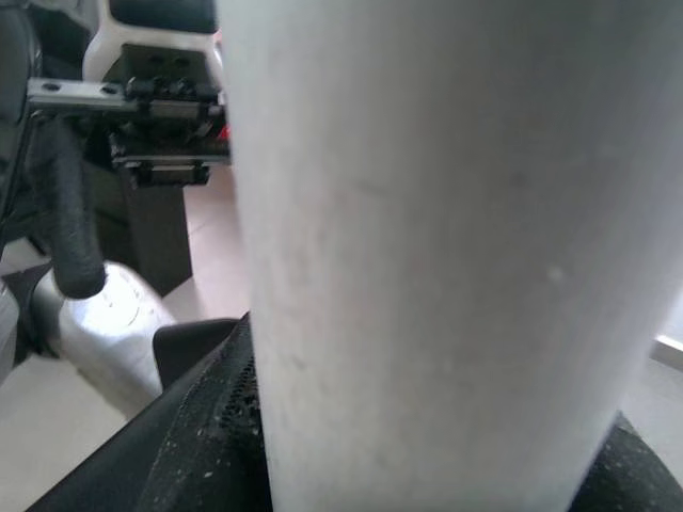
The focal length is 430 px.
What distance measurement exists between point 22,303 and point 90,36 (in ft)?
0.718

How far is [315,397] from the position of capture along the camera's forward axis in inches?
2.30

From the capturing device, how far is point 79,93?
6.47 inches

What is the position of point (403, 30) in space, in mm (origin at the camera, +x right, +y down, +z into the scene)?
(6, -20, 41)

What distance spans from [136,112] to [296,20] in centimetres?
15.2

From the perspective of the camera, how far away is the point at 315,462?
0.199 feet

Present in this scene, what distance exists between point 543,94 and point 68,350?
354mm

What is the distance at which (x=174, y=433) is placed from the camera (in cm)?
6.2

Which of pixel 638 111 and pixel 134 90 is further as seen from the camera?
pixel 134 90

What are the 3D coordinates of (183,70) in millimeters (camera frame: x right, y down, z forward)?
(-60, -69, 168)

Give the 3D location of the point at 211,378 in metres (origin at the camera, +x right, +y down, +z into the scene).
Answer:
(-0.020, 0.020, 0.070)

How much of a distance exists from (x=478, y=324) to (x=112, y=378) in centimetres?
33.0

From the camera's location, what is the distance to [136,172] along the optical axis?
19.3 cm

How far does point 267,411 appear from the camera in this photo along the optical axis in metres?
0.062

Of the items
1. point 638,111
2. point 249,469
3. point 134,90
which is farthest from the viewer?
point 134,90

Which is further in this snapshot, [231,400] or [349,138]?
[231,400]

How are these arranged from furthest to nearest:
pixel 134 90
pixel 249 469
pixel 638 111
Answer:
pixel 134 90 → pixel 249 469 → pixel 638 111

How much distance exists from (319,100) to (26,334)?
0.365 metres

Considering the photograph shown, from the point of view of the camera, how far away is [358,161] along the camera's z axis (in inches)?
1.79

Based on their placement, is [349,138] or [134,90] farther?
[134,90]

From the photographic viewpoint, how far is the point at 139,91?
16.5 centimetres

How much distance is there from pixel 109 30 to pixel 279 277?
0.512 ft

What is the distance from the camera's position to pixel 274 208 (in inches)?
2.05
